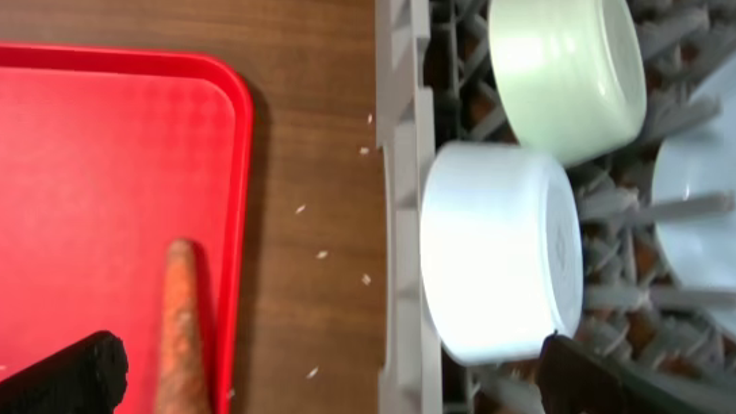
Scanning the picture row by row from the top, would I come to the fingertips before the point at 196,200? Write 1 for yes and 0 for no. 0.
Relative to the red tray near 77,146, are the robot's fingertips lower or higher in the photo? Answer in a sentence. In the photo, the robot's fingertips appear lower than the red tray near 77,146.
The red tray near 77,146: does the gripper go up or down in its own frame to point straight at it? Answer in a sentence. In the tool frame, pointing straight at the red tray near 77,146 requires the gripper to move down.
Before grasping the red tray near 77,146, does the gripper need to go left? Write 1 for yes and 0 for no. 1
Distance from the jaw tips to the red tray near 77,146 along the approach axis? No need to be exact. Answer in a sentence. The approach-axis offset between the TCP and the red tray near 77,146 is 23cm.
